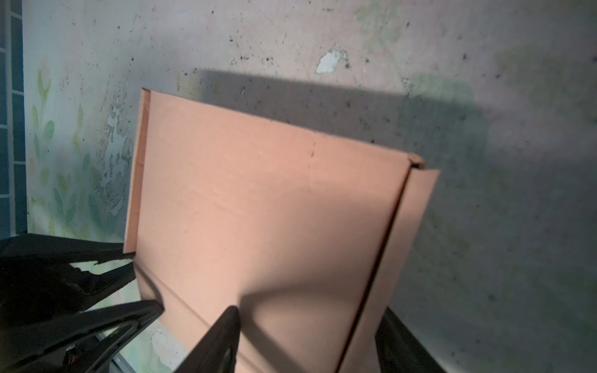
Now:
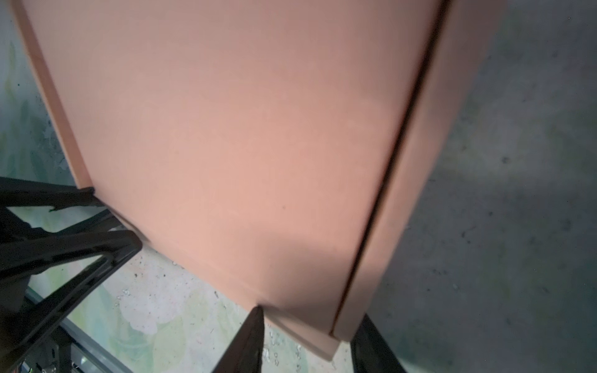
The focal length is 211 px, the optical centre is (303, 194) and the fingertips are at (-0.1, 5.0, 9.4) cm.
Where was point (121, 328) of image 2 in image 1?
[151, 359]
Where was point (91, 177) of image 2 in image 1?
[138, 239]
